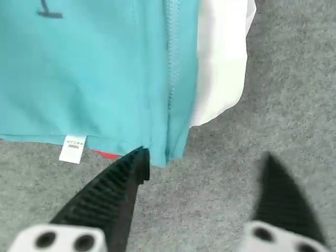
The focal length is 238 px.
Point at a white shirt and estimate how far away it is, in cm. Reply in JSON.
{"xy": [220, 69], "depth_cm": 15.8}
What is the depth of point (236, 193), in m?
0.250
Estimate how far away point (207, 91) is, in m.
0.164
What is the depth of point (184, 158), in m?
0.236
